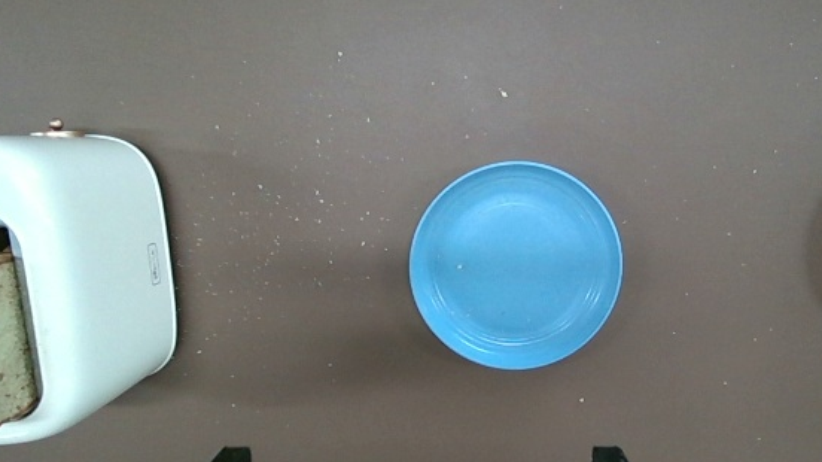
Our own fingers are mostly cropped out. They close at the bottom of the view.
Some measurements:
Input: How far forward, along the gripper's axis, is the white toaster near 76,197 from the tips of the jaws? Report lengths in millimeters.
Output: 262 millimeters
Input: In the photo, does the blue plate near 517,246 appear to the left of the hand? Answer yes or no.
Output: no
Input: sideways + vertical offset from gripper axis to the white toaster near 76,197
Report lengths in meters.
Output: left by 0.272 meters, up by 0.072 meters
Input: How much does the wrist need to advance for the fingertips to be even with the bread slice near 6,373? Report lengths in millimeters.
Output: 218 millimeters
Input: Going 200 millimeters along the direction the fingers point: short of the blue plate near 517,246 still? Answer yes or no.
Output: yes
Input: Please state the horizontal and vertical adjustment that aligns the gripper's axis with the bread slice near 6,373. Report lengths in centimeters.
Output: left by 29.6 centimeters, down by 4.6 centimeters
